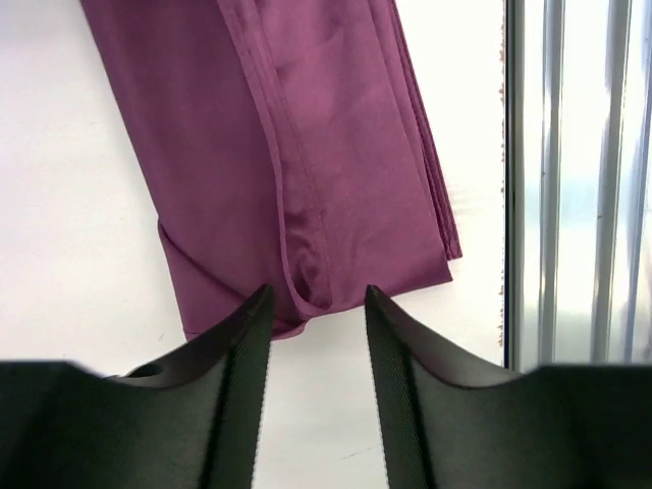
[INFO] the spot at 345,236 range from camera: 22.5 cm
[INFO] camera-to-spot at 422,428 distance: 6.3 cm
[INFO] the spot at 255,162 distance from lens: 22.3 cm
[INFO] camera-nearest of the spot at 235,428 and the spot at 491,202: the spot at 235,428
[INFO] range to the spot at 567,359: 23.8 cm
